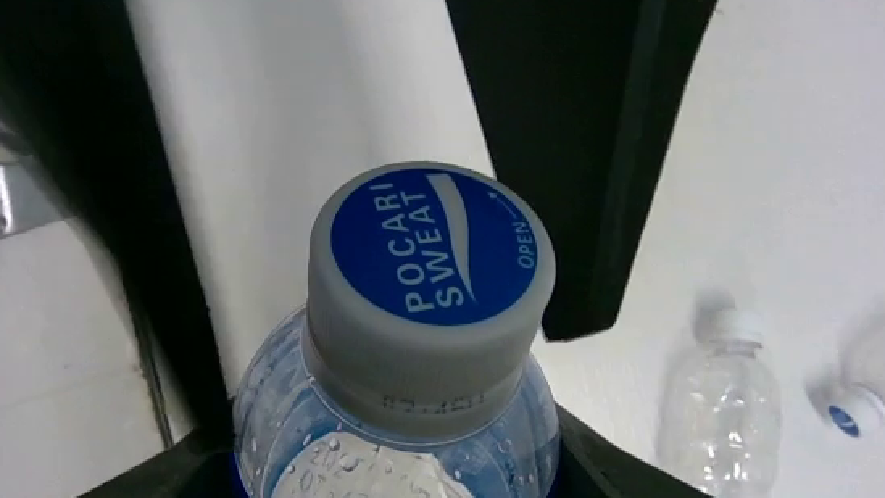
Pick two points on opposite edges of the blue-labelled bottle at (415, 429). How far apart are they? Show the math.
True size ≈ 5.5 cm
Edge pixels: (237, 429), (556, 429)
Size in the image = 556 − 237 = 319 px
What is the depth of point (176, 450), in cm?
10.8
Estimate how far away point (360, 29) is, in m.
0.48
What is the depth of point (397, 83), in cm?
48.0
